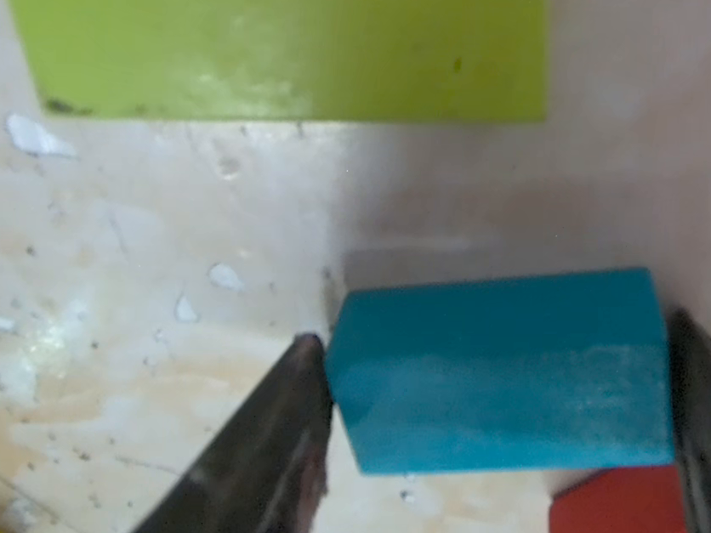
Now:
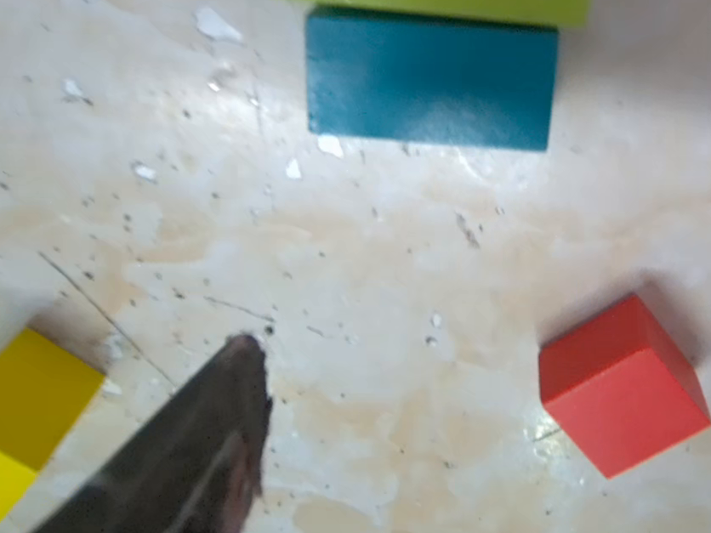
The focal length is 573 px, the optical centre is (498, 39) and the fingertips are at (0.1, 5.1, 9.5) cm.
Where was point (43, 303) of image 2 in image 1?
out of view
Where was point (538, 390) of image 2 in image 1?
out of view
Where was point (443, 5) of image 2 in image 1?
[313, 110]
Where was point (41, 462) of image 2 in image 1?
out of view
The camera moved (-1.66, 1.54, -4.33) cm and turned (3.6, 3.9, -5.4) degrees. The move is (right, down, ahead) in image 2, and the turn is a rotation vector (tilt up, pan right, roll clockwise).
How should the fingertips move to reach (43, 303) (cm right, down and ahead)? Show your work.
Match in image 1: out of view, so can't triangulate
Depth ≈ 15.0 cm
Right of the camera ≈ -11.9 cm
Down from the camera ≈ 6.5 cm
Offset = (right, down, depth) − fingertips = (-11.9, 6.5, 15.0) − (0.1, 5.1, 9.5) = (-12.0, 1.4, 5.5) cm
Would closing now pinch that exact spot? no
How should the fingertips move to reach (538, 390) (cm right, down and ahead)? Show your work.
Match in image 1: out of view, so can't triangulate
Depth ≈ 15.5 cm
Right of the camera ≈ 1.1 cm
Down from the camera ≈ 8.9 cm
Offset = (right, down, depth) − fingertips = (1.1, 8.9, 15.5) − (0.1, 5.1, 9.5) = (1.0, 3.8, 6.0) cm
Would closing now pinch that exact spot? no
